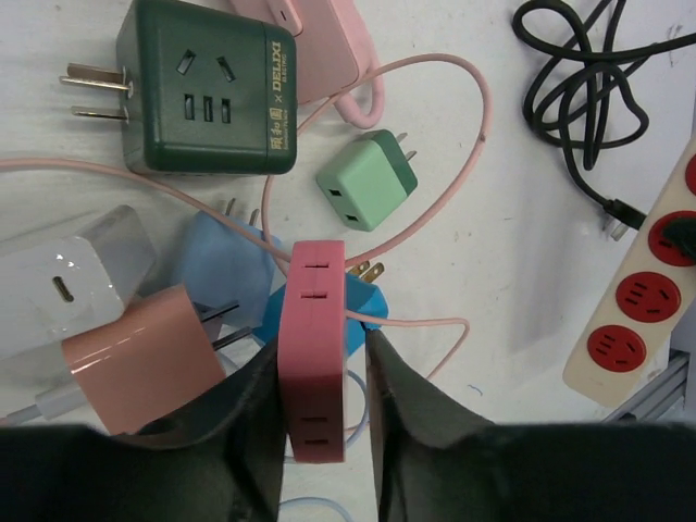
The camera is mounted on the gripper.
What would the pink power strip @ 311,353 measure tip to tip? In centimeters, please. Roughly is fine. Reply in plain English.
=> End to end, the pink power strip @ 311,353 spans about 6 centimetres.
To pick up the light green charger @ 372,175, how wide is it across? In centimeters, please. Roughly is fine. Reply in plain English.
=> The light green charger @ 372,175 is approximately 5 centimetres in width.
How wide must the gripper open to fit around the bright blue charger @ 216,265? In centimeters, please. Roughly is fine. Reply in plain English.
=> Width-wise, the bright blue charger @ 216,265 comes in at 4 centimetres.
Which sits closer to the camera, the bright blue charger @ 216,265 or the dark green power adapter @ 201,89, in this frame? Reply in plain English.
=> Of the two, the bright blue charger @ 216,265 and the dark green power adapter @ 201,89, the one nearest the camera is the dark green power adapter.
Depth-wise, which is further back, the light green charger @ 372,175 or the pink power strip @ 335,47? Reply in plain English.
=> When the light green charger @ 372,175 and the pink power strip @ 335,47 are compared by camera distance, the farther is the light green charger.
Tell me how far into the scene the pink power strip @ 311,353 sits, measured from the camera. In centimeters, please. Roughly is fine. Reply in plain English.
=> The range from the camera to the pink power strip @ 311,353 is 10 centimetres.
